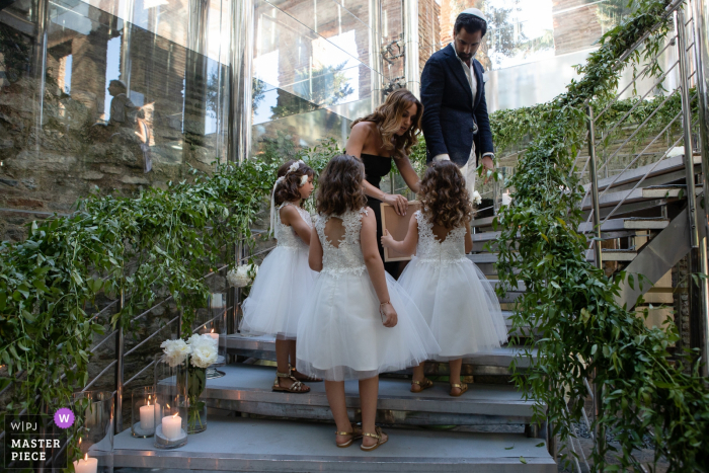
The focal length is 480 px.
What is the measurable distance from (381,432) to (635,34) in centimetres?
287

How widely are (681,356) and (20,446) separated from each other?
2445 mm

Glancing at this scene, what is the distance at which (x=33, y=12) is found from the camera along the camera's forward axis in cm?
351

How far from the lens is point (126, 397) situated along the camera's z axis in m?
3.94

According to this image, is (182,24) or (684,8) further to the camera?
(182,24)

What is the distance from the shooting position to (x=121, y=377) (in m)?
2.93

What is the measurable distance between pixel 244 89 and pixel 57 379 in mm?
3829

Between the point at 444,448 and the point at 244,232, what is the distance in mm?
2064

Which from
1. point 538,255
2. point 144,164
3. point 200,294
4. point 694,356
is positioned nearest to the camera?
point 694,356

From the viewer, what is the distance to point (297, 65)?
234 inches

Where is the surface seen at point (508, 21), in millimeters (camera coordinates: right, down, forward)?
(3017, -4195, 9367)

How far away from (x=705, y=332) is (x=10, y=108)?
4.76m

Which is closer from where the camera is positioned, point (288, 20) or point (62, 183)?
point (62, 183)

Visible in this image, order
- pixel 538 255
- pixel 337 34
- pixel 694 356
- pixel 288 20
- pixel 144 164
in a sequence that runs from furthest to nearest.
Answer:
pixel 337 34 → pixel 288 20 → pixel 144 164 → pixel 538 255 → pixel 694 356

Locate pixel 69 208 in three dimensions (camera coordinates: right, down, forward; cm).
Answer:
(-214, -21, 360)

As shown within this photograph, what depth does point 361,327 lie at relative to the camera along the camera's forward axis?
2.41 metres

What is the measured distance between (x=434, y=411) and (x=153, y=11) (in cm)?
422

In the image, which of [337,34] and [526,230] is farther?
[337,34]

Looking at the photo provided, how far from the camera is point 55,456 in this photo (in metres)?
1.96

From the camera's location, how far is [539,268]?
82.9 inches

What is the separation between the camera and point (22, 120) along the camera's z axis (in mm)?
3379

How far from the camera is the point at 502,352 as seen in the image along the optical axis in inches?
120

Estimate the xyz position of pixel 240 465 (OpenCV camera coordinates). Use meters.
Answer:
(-0.59, 1.18, 2.48)
